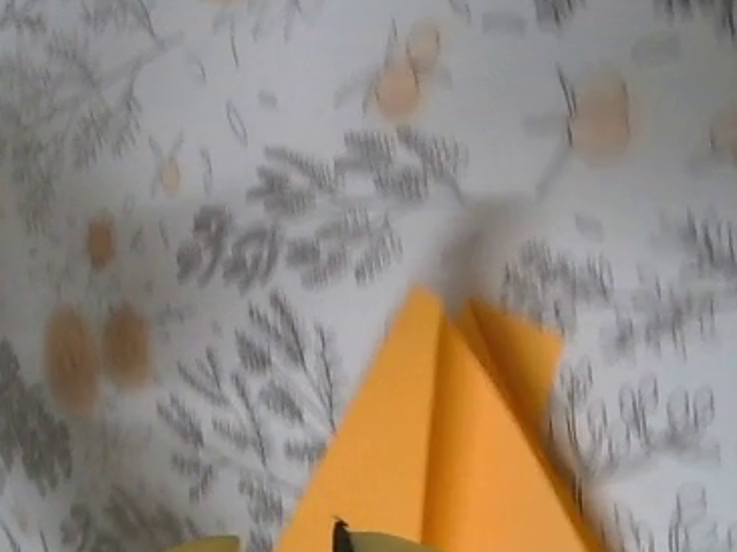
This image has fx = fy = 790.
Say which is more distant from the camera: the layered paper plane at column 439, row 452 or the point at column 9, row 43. point at column 9, row 43
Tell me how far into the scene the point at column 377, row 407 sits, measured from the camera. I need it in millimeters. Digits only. 187
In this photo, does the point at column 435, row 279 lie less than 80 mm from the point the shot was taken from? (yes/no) No
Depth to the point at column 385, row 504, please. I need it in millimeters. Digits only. 186
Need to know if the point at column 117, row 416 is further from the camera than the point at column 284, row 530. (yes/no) Yes
